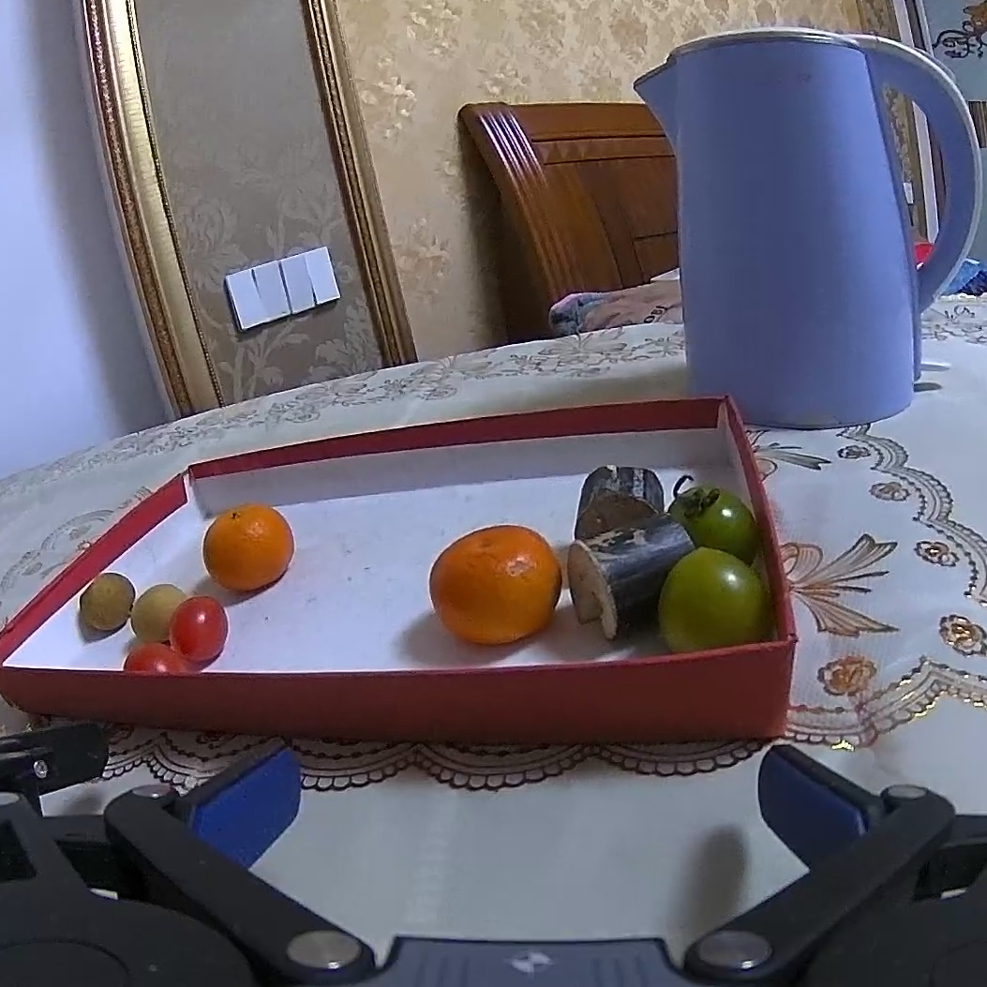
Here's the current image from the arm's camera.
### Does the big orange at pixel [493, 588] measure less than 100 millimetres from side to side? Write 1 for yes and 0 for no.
1

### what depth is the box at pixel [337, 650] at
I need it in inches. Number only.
10.0

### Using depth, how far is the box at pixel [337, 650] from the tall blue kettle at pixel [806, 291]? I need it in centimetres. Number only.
29.5

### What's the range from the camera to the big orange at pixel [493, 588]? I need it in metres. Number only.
0.221

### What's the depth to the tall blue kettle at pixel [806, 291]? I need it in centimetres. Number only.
33.1

